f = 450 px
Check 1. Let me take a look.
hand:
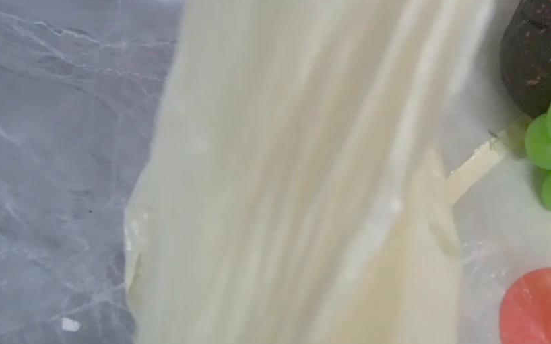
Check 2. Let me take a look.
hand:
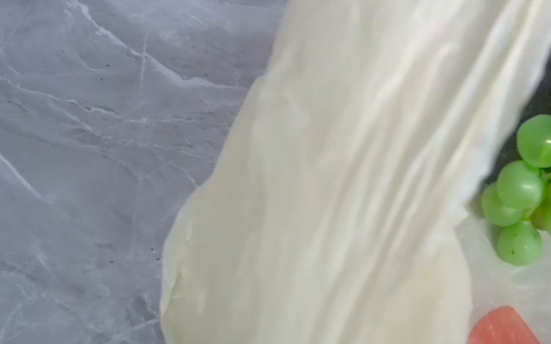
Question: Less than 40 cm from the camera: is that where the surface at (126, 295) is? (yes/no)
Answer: yes

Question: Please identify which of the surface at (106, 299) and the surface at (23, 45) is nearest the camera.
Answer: the surface at (106, 299)

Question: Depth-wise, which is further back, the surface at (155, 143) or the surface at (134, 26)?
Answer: the surface at (134, 26)

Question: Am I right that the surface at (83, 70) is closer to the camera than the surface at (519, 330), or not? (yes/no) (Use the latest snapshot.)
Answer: no

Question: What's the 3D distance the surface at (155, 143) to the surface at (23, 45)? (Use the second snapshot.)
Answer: ~8.6 cm

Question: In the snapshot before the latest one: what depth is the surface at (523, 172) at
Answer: ~15.8 cm

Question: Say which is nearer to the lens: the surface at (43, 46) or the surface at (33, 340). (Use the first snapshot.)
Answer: the surface at (33, 340)

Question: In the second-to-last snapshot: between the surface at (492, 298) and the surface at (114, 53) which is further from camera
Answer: the surface at (114, 53)

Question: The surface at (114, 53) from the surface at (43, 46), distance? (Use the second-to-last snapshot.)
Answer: ~2.7 cm

